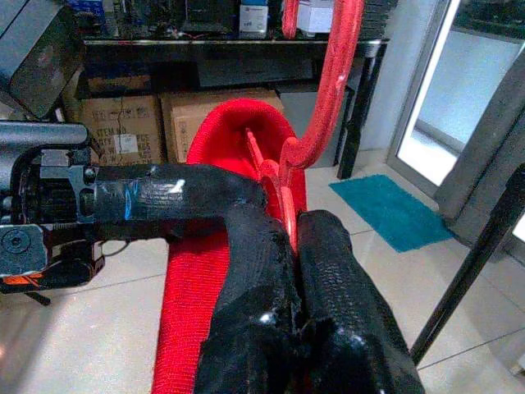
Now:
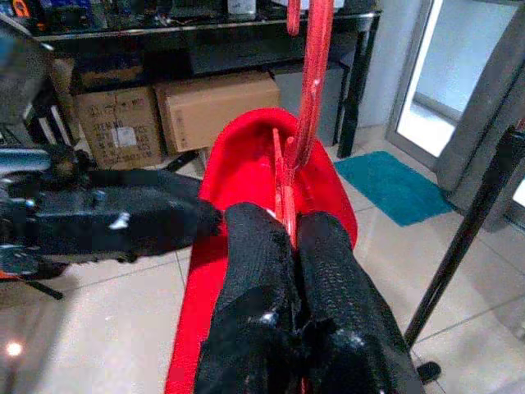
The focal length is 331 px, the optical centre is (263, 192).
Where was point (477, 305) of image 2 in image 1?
[472, 338]
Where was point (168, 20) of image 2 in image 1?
[180, 33]
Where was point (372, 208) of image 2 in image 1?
[369, 231]
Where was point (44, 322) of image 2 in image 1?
[28, 328]
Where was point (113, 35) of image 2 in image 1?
[125, 44]
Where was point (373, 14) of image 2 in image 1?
[380, 41]
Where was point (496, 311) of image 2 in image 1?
[491, 345]
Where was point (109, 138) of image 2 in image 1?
[111, 144]
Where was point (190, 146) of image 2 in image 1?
hidden
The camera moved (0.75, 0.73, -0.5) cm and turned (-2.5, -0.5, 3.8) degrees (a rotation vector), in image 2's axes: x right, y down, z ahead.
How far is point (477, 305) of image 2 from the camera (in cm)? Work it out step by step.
In image 1: (472, 338)
Lens distortion: small
With the camera's turn undone = (472, 338) rotated by (2.5, 0.5, -3.8) degrees = (481, 308)
Disparity in x = 481 - 477 = 4 px, too small to triangulate
Depth ~ 94.2 cm
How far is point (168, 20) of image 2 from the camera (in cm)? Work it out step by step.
In image 1: (180, 33)
Lens distortion: small
With the camera's turn undone = (180, 33) rotated by (2.5, 0.5, -3.8) degrees = (170, 21)
Disparity in x = 170 - 168 = 2 px, too small to triangulate
Depth ~ 101.7 cm
